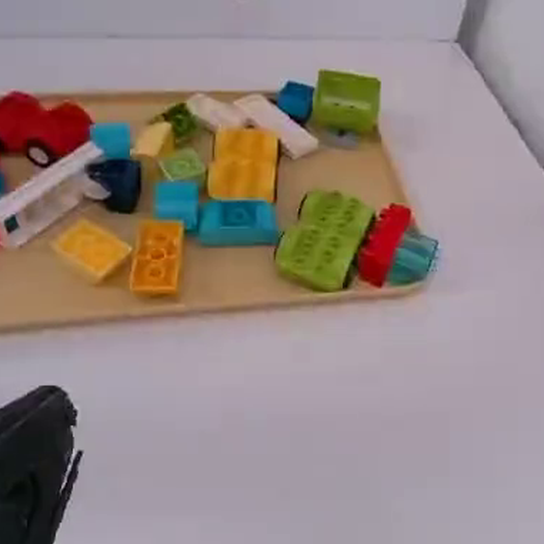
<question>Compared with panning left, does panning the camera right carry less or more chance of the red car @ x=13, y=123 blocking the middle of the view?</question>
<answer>Less.</answer>
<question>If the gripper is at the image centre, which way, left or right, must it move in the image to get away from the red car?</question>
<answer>Right.</answer>
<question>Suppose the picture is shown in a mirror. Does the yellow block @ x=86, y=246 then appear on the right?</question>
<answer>Yes.</answer>
